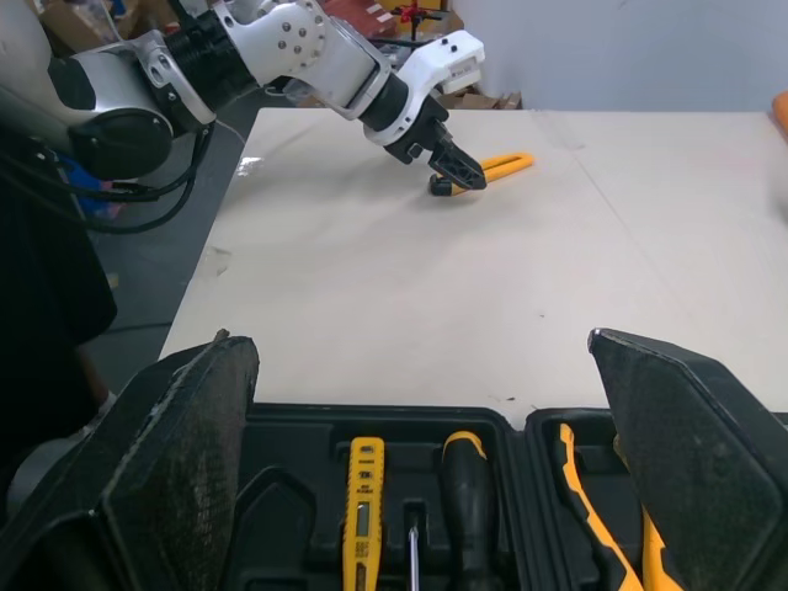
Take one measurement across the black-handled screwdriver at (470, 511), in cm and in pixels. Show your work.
Real span ≈ 2.4 cm
Opposite edges: (445, 514), (495, 509)
Apparent span = √((495 − 445)² + (514 − 509)²) = 50 px
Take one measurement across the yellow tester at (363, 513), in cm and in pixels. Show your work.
Real span ≈ 1.5 cm
Opposite edges: (347, 513), (381, 514)
Apparent span = √((381 − 347)² + (514 − 513)²) = 34 px
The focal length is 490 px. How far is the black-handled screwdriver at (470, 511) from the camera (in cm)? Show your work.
Depth = focal length × real span ÷ apparent span = 490 × 2.4 ÷ 50 = 23.5 cm
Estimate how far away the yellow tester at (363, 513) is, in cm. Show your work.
Depth = focal length × real span ÷ apparent span = 490 × 1.5 ÷ 34 = 21.6 cm
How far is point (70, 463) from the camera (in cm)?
5.6
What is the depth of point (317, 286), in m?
0.381
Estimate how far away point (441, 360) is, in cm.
32.8
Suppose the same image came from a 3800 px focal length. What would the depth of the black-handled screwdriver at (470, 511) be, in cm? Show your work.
Depth = focal length × real span ÷ apparent span = 3800 × 2.4 ÷ 50 = 182.4 cm
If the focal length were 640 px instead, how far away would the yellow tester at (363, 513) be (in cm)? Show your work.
Depth = focal length × real span ÷ apparent span = 640 × 1.5 ÷ 34 = 28.2 cm
